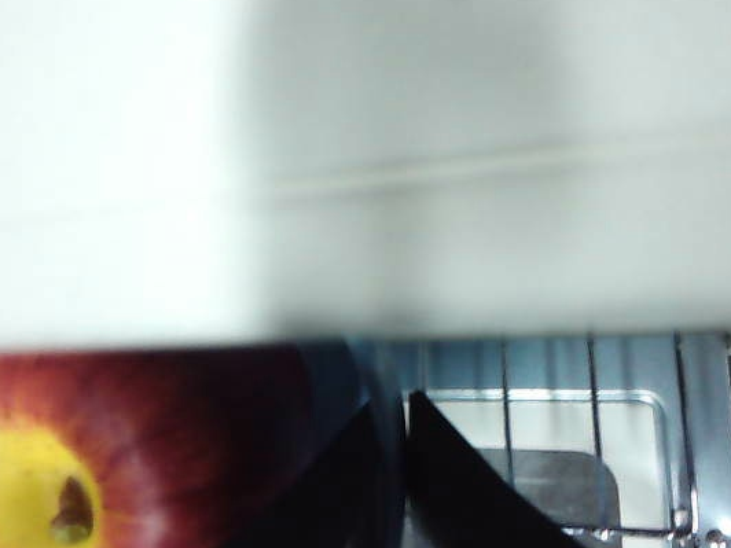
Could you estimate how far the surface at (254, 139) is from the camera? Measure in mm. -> 174
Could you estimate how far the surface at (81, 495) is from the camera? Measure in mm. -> 113
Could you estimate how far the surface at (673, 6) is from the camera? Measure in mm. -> 134
